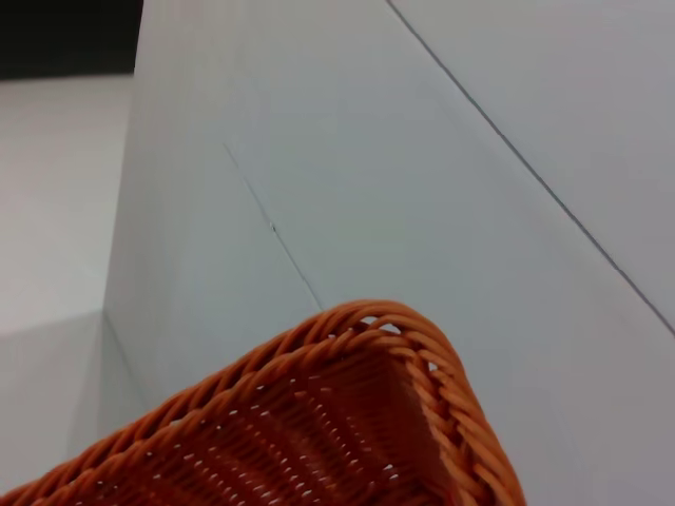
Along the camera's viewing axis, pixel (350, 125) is 722 mm out.
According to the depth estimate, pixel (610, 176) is 474 mm from the camera.
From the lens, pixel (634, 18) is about 446 mm away.
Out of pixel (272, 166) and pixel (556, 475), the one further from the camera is pixel (272, 166).
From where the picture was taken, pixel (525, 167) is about 533 mm away.
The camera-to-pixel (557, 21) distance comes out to 493 mm.
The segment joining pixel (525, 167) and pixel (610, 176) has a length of 76 mm.
